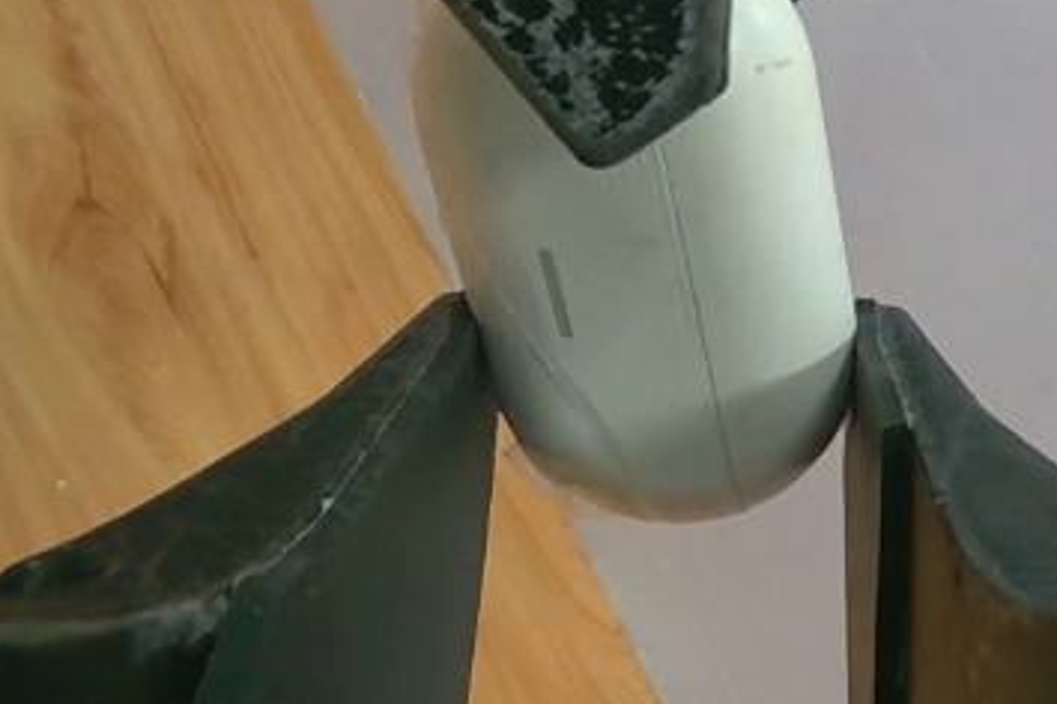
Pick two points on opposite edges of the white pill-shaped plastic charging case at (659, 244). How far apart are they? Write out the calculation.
True size ≈ 3.7 cm
Endpoints: (462, 276), (837, 216)
Apparent size = √((837 - 462)² + (276 - 216)²) = 380 px
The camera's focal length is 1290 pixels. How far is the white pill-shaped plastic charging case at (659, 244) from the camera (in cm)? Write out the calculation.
Depth = focal length × true size / apparent size = 1290 × 3.7 / 380 = 12.6 cm
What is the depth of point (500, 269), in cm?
12.2
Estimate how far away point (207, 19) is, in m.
0.528
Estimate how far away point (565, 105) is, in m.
0.094
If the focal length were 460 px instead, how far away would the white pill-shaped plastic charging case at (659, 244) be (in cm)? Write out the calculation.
Depth = focal length × true size / apparent size = 460 × 3.7 / 380 = 4.5 cm
